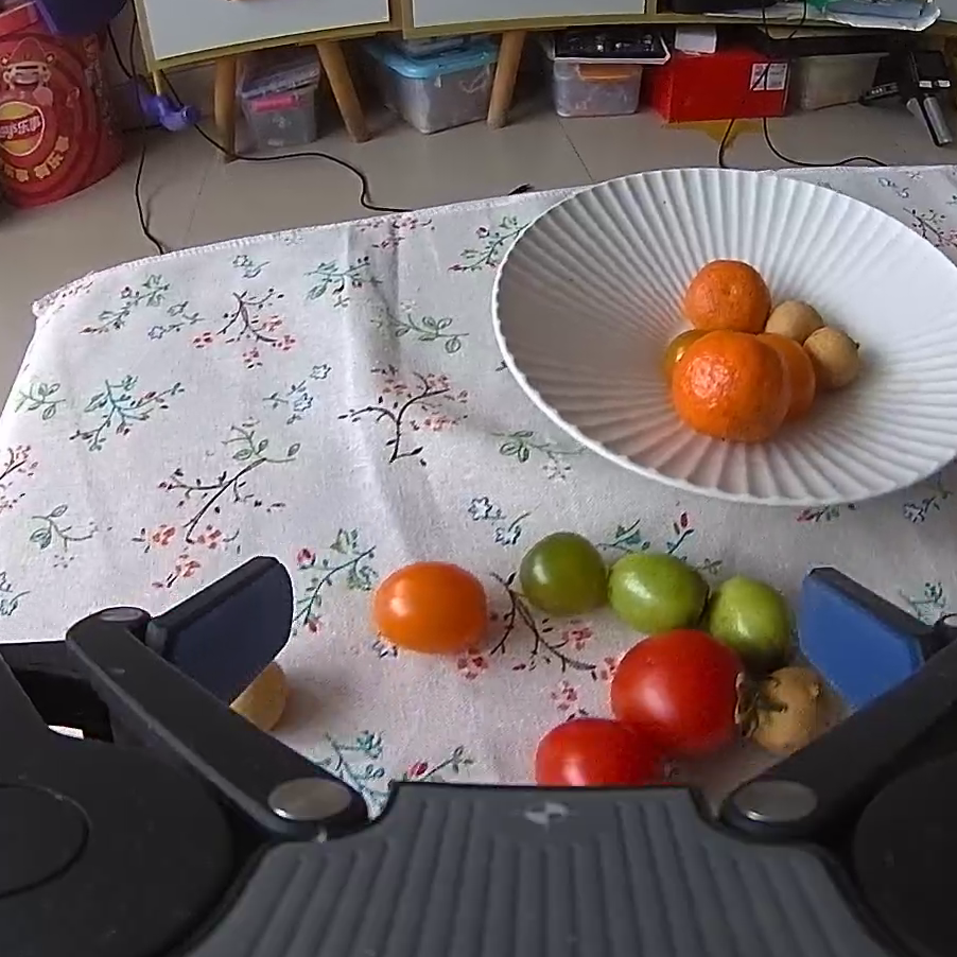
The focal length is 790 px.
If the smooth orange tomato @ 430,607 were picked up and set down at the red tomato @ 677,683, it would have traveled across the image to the right.
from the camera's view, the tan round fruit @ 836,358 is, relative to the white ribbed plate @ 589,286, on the right.
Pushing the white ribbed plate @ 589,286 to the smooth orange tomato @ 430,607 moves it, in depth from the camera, closer
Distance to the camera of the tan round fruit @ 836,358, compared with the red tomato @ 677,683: farther.
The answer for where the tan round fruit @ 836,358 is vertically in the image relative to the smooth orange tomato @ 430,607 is up.
